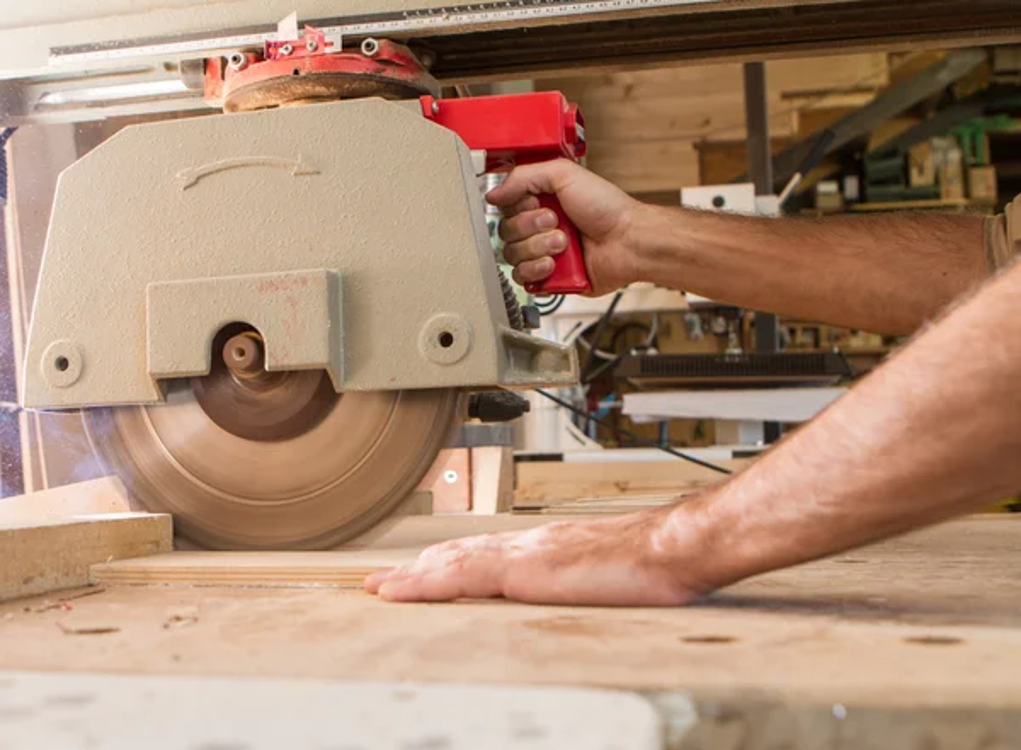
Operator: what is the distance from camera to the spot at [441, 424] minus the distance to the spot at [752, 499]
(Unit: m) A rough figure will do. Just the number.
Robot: 0.3
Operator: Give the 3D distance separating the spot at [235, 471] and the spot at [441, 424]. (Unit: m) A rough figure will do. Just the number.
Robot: 0.2
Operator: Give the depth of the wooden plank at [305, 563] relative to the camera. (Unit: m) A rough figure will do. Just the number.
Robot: 1.3
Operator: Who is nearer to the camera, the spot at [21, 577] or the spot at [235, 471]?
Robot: spot at [21, 577]
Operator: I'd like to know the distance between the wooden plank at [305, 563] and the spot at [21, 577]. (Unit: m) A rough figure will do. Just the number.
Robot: 0.2
